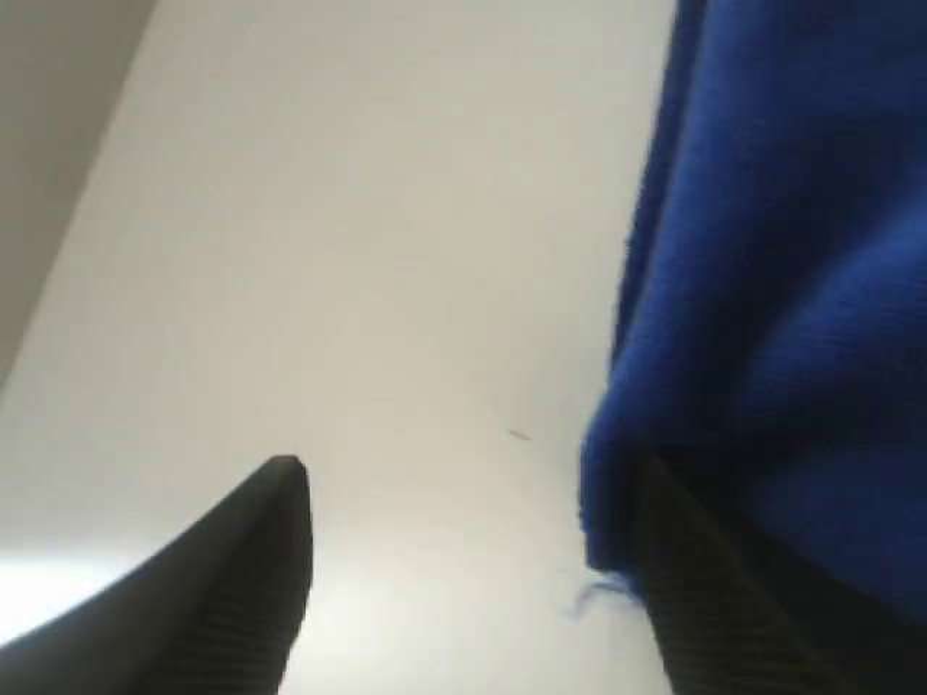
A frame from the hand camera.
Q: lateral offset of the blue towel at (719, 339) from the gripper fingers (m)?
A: right 0.043
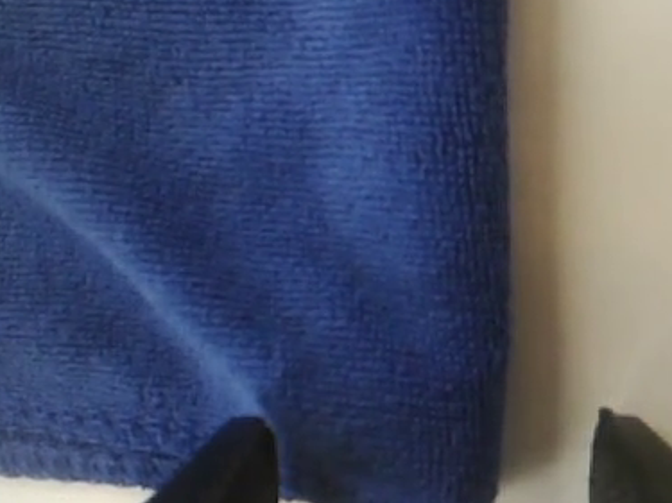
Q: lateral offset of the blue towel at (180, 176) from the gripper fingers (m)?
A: left 0.035
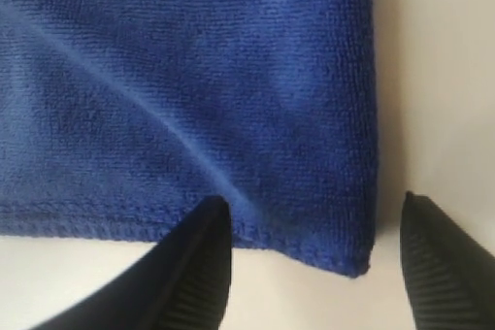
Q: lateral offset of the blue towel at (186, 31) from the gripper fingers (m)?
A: left 0.034
